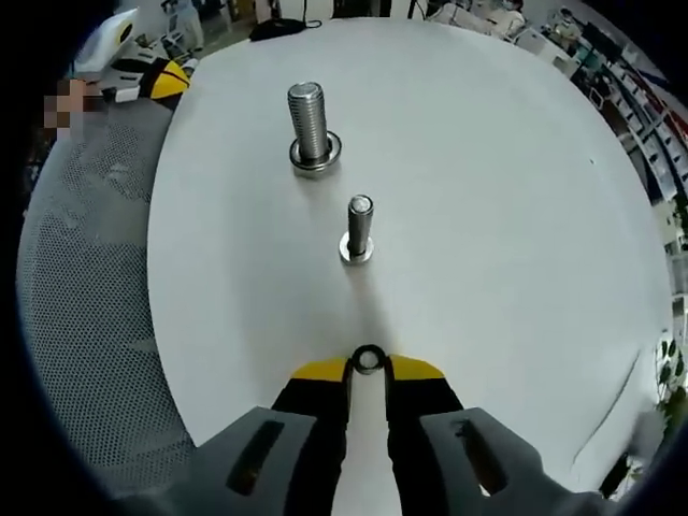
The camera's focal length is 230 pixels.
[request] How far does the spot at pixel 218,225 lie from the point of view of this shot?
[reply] Approx. 14.0cm
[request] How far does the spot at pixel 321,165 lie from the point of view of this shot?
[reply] Approx. 13.9cm
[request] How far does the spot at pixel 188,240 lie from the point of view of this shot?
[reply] Approx. 13.6cm
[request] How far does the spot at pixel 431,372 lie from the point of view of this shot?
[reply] Approx. 8.9cm
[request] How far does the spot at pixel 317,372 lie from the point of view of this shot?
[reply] Approx. 9.1cm
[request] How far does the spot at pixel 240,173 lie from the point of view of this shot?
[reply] Approx. 15.2cm
